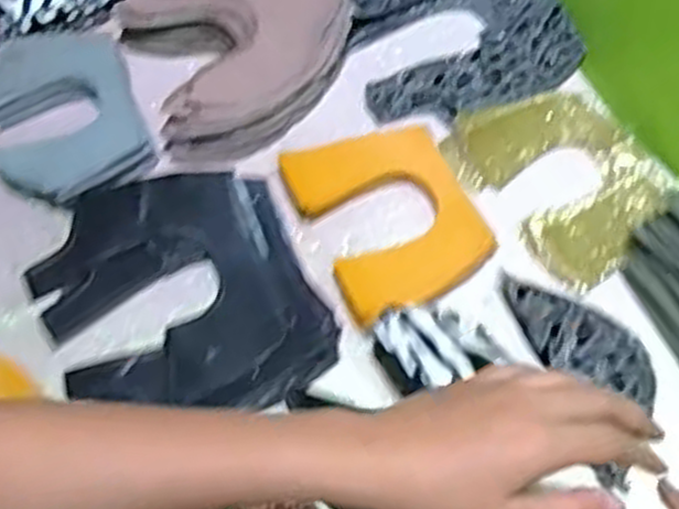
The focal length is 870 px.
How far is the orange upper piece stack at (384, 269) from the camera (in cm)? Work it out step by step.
Edges: (347, 138), (432, 300)
True size ≈ 14.1 cm
Apparent size = √((432 − 347)² + (300 − 138)²) = 183 px
Depth = focal length × true size ÷ apparent size = 870 × 14.1 ÷ 183 = 67.0 cm
